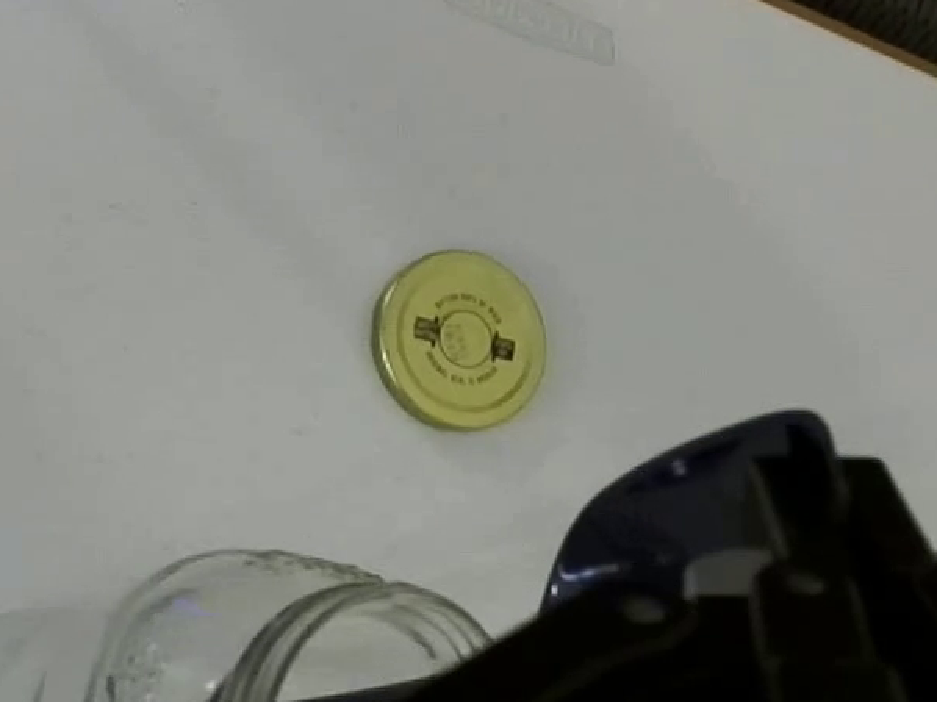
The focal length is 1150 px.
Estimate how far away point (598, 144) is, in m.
0.471
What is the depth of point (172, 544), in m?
0.359
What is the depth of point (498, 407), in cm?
41.8
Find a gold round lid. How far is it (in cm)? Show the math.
Position in the image: (459, 332)
Endpoints: (459, 250), (459, 429)
Apparent span = 429 - 250 = 179 px
Actual span ≈ 6.6 cm
Distance from the camera = focal length * actual span / apparent span = 1150 * 6.6 / 179 = 42.4 cm
